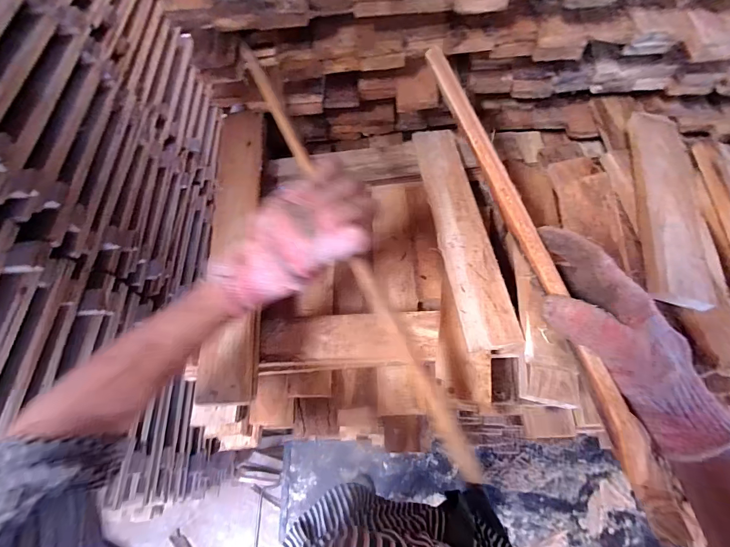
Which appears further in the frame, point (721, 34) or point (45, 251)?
point (45, 251)

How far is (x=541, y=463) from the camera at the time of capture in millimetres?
1182

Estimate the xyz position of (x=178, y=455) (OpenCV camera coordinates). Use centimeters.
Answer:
(-55.4, 54.3, 106.9)

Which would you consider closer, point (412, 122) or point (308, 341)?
point (308, 341)

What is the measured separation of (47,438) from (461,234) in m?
0.466

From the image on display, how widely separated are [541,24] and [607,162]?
0.219 m

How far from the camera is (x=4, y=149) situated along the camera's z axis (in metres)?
0.591

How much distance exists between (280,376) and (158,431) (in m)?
0.722

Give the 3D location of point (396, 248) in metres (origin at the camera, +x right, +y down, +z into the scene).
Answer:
(0.051, -0.041, 0.583)

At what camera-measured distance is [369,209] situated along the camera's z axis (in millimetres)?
350

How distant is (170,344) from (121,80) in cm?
93.7

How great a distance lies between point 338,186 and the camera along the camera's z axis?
1.144 ft

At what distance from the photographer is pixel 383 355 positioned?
1.547ft

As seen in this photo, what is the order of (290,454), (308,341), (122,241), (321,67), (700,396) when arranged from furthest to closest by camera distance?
(290,454), (122,241), (321,67), (308,341), (700,396)

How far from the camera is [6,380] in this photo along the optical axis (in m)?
0.591

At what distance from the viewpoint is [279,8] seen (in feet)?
1.483

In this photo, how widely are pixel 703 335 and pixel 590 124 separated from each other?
0.419 m

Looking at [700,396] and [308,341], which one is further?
[308,341]

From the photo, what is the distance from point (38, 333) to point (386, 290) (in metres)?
0.641

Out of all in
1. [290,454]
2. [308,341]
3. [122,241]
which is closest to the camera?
[308,341]

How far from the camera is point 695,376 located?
0.250 metres

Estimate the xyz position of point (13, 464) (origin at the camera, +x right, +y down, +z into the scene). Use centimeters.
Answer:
(-22.7, 12.4, 23.2)

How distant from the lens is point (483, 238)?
493 mm
